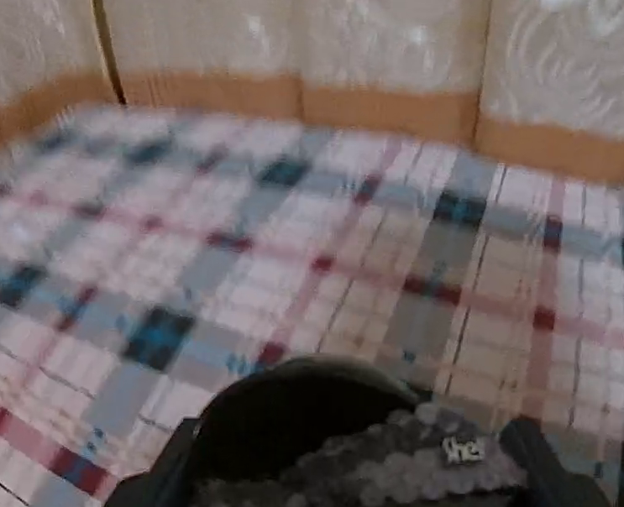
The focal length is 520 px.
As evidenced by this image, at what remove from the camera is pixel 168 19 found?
0.268 m

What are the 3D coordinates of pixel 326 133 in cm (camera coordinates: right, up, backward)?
(0.7, 6.6, -27.5)

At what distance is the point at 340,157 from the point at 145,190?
99 millimetres

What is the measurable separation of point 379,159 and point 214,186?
0.268ft

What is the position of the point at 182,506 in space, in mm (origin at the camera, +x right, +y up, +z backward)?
(-26, -48, -89)

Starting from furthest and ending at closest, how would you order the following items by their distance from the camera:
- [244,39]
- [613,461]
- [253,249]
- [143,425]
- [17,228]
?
[244,39] > [17,228] > [253,249] > [143,425] > [613,461]

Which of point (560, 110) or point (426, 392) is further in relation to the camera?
point (560, 110)

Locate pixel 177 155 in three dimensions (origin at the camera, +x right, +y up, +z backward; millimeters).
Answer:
(-73, 53, -269)

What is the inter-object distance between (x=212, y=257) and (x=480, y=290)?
0.345 feet

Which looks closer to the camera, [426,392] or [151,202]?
[426,392]

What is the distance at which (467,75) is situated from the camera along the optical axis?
232 millimetres

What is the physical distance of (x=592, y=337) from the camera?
6.32 inches

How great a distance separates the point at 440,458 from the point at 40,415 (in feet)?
0.439

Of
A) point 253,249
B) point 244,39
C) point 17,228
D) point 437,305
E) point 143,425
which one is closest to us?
point 143,425

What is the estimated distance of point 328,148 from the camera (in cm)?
26.3

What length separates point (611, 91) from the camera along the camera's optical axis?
197 mm

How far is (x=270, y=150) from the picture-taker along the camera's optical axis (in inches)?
10.41

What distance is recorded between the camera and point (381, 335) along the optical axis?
16.9cm

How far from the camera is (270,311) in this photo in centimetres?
18.0

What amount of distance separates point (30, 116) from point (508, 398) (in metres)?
0.362

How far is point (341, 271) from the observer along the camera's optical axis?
7.60 inches

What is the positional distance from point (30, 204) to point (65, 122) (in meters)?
0.100

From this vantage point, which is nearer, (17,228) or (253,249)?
(253,249)
